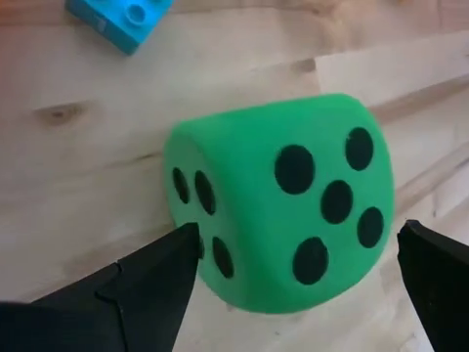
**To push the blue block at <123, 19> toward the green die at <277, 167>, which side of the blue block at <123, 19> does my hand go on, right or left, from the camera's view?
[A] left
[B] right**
A

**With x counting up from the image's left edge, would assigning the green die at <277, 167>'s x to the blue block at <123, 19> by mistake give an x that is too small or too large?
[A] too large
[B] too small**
A

